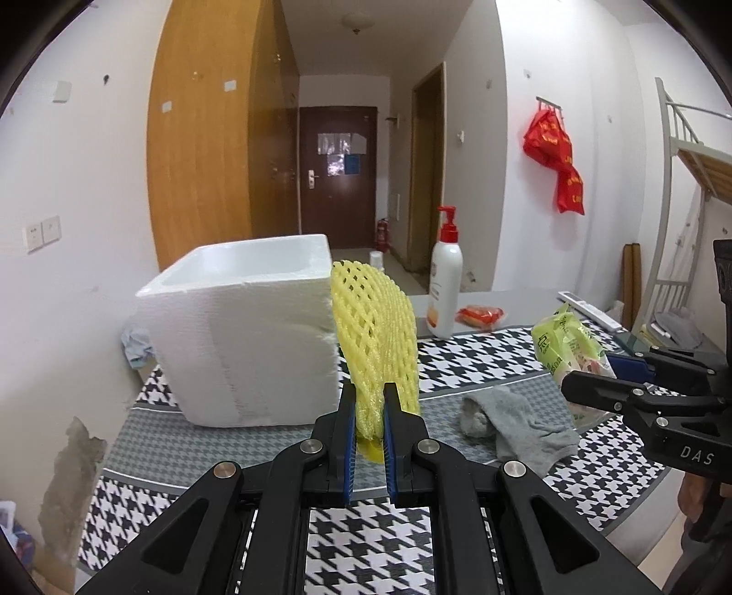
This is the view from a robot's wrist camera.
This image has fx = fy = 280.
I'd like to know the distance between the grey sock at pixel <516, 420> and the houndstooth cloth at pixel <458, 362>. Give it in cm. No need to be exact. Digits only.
13
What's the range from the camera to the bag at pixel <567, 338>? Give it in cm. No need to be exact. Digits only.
15
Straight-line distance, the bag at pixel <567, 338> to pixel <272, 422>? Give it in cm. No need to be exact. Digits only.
27
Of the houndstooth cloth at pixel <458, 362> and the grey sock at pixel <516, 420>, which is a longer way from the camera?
houndstooth cloth
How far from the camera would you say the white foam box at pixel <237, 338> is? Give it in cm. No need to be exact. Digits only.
21
